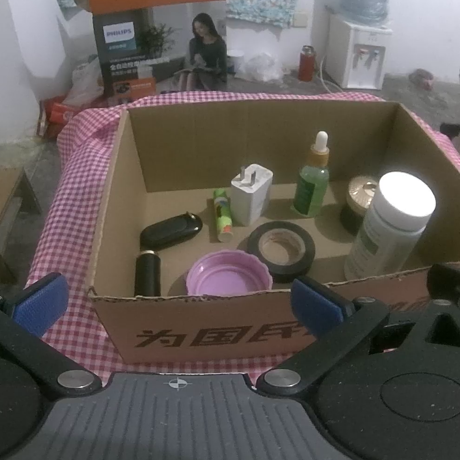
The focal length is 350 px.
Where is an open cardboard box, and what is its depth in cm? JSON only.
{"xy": [113, 186], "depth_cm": 26.7}
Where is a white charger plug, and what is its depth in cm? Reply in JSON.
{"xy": [251, 193], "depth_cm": 34.0}
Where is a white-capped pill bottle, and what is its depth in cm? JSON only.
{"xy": [387, 229], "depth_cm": 23.8}
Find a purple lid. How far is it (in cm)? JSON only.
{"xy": [229, 274], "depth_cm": 31.8}
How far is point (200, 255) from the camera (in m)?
0.347
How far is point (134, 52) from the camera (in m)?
1.120
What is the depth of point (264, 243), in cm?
33.8
